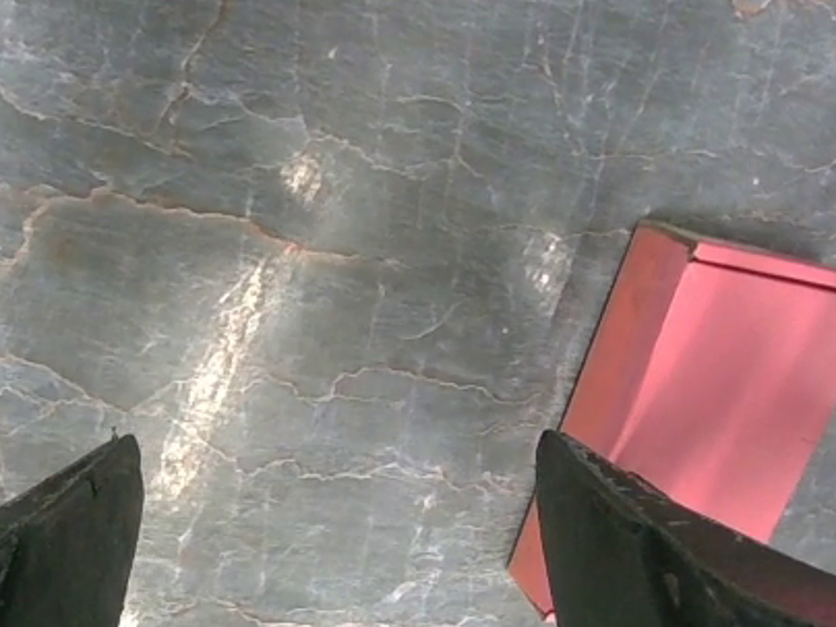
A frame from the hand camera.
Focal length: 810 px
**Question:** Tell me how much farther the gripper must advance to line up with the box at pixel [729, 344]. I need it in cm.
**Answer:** 7cm

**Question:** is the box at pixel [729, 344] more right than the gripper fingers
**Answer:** yes

